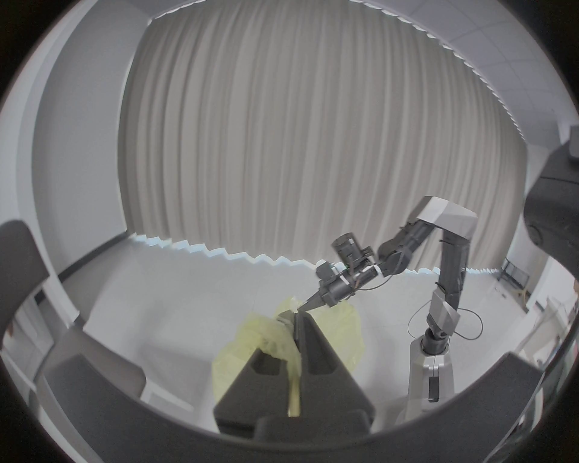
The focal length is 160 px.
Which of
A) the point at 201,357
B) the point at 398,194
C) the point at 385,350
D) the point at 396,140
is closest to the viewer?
the point at 201,357

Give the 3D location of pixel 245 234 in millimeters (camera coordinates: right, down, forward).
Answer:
(-427, 15, 1407)

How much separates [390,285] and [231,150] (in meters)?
1.84

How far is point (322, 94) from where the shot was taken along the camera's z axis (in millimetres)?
931

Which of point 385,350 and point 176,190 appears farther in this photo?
point 176,190

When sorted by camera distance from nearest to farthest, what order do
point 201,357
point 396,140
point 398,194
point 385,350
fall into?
point 201,357
point 385,350
point 396,140
point 398,194

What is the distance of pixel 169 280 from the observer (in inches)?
39.33

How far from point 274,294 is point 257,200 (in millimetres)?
758

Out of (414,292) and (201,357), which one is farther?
(414,292)

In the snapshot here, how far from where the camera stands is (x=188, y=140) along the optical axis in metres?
1.04

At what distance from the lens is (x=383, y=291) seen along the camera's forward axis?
122.4cm

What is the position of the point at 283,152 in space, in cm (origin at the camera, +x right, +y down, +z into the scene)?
(-5.9, -61.7, 111.1)

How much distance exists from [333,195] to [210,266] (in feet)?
3.98

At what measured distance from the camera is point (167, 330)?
642 mm

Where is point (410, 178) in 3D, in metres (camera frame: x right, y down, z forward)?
(1.041, -0.480, 1.126)

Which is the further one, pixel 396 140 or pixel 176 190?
pixel 176 190

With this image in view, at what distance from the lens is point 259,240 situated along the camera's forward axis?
4.677 feet

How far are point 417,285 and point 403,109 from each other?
1.67m

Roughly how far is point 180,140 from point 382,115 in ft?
5.62

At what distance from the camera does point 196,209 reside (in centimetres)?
131.4

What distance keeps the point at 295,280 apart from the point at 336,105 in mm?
1441

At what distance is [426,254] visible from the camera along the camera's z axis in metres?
1.45

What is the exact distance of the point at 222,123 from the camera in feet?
3.41
